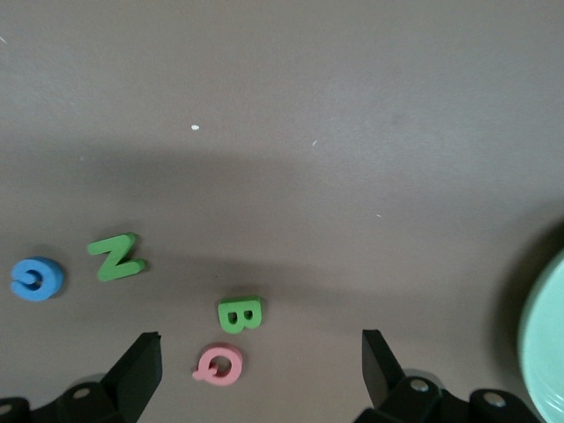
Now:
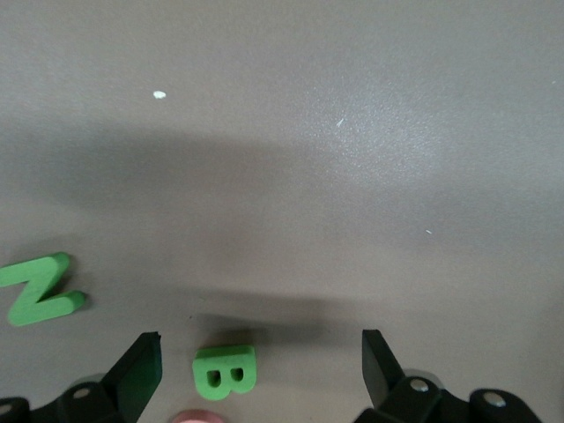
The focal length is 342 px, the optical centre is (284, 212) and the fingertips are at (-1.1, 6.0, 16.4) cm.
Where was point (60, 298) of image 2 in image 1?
[130, 262]
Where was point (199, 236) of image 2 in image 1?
[222, 221]
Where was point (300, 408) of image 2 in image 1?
[293, 341]
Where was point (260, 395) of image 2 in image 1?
[264, 330]
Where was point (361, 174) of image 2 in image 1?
[330, 176]
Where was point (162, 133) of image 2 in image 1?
[197, 152]
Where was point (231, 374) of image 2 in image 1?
[244, 315]
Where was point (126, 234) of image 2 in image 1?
[173, 220]
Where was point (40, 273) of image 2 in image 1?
[118, 246]
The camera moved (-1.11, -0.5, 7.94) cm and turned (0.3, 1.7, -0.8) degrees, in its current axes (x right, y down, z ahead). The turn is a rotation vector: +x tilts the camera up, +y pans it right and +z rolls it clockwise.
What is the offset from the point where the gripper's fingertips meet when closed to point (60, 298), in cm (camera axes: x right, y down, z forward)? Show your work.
Match in image 1: (130, 262)
Lens distortion: small
With the camera's turn undone = (130, 262) rotated by (-0.3, -1.7, 0.8) degrees = (117, 262)
Shift in x = 117 − 60 = 57 px
Pixels from centre = 117 − 284 = -167 px
Depth = (focal length × move right − pixels from centre × move ahead) / shift = (342 × (-1.11) − (-167) × 7.94) / 57 = (-379.62 − (-1325.98)) / 57 = 946.36 / 57 = 16.6 cm
Right of the camera ≈ -11.0 cm
Down from the camera ≈ 4.2 cm
Offset = (right, down, depth) − fingertips = (-11.0, 4.2, 16.6) − (-1.1, 6.0, 16.4) = (-9.9, -1.8, 0.2) cm
Between the fingers? no
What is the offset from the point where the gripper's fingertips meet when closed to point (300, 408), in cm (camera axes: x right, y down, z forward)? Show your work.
Match in image 1: (293, 341)
Lens distortion: small
With the camera's turn undone = (293, 341) rotated by (-0.3, -1.7, 0.8) degrees = (281, 343)
Shift in y = 343 − 408 = -65 px
Pixels from centre = 343 − 212 = 131 px
Depth = (focal length × move down − pixels from centre × move ahead) / shift = (342 × (-0.5) − 131 × 7.94) / (-65) = (-171 − 1040.14) / (-65) = -1211.14 / (-65) = 18.6 cm
Right of the camera = (x − centre x) × depth / focal length = (300 − 284) × 18.6 / 342 = 0.9 cm
Down from the camera = (y − centre y) × depth / focal length = (408 − 212) × 18.6 / 342 = 10.7 cm
Offset = (right, down, depth) − fingertips = (0.9, 10.7, 18.6) − (-1.1, 6.0, 16.4) = (2.0, 4.7, 2.2) cm
Between the fingers? no
